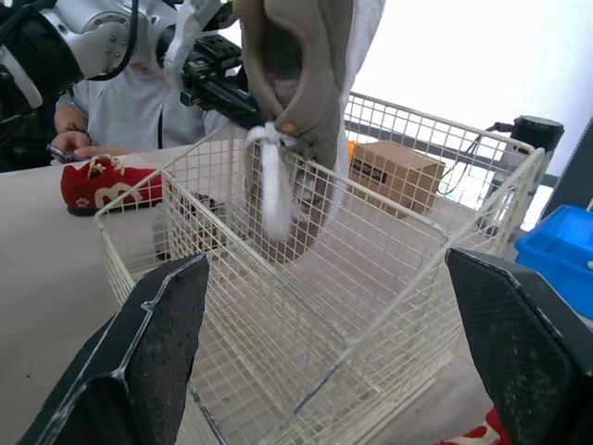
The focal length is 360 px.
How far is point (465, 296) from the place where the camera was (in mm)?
91

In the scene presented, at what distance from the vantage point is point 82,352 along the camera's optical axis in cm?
6.2

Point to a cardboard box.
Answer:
[397, 173]

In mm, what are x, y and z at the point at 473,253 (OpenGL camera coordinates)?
(45, -7, -91)

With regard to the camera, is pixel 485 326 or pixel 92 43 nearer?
pixel 485 326

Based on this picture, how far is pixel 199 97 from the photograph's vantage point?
0.976 feet

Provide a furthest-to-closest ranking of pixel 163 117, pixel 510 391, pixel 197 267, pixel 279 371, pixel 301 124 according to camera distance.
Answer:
1. pixel 163 117
2. pixel 279 371
3. pixel 301 124
4. pixel 197 267
5. pixel 510 391

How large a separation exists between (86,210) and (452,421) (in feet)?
1.620

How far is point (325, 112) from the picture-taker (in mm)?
230

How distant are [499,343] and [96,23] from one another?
35.7 cm

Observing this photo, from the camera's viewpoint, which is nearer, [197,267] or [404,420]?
[197,267]

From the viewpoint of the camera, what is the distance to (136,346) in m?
0.061

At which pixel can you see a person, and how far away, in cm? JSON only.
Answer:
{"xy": [130, 112], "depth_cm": 91.9}

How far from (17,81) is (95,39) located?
6.9cm

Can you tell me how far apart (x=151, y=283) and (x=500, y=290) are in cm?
7.2

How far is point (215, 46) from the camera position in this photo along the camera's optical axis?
29.3cm

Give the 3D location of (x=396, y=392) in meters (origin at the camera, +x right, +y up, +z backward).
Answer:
(0.077, -0.126, -0.275)

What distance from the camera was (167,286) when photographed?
0.075 metres

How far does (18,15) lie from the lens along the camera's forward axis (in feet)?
0.912
